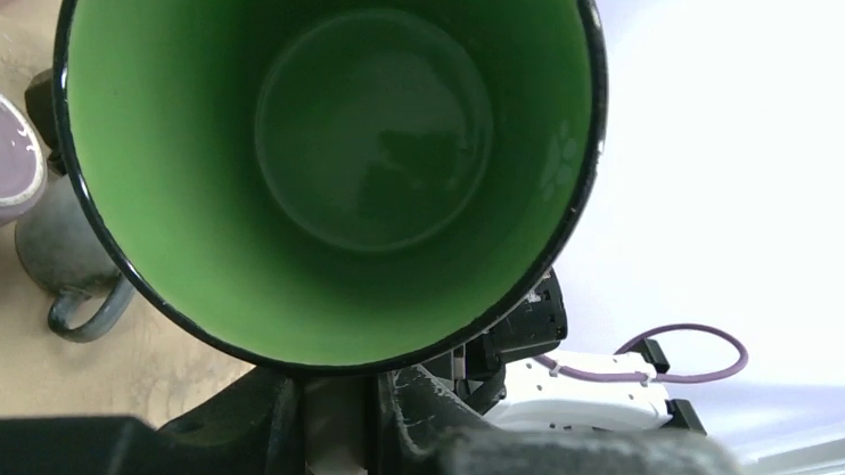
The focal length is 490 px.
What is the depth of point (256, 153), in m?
0.16
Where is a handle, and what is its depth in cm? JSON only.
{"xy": [88, 333], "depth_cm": 31.5}
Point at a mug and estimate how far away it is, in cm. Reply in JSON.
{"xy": [329, 123], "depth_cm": 15.3}
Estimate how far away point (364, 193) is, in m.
0.15
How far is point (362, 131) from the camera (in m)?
0.15
